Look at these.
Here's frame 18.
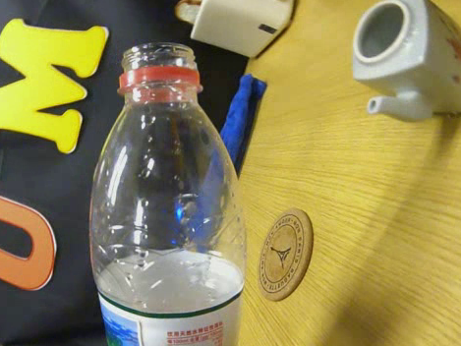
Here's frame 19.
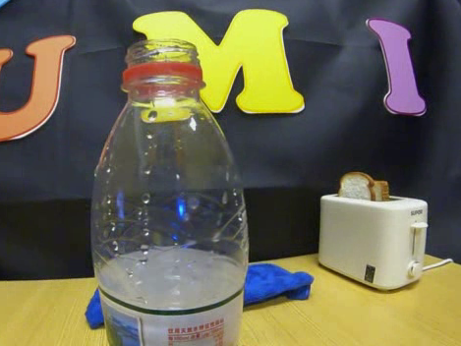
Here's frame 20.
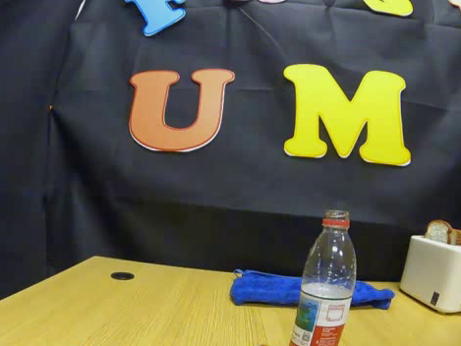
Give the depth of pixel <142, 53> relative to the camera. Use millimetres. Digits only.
892
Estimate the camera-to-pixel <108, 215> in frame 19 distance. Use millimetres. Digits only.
95
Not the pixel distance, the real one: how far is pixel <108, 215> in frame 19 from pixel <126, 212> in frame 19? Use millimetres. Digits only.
7
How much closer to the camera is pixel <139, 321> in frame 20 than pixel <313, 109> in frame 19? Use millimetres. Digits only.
242
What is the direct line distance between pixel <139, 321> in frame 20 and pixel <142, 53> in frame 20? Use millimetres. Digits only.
852
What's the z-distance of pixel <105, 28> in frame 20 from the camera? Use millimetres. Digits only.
947
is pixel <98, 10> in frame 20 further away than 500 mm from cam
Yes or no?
yes
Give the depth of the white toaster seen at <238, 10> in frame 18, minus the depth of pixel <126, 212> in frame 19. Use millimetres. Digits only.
345
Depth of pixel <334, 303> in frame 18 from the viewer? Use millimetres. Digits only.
160
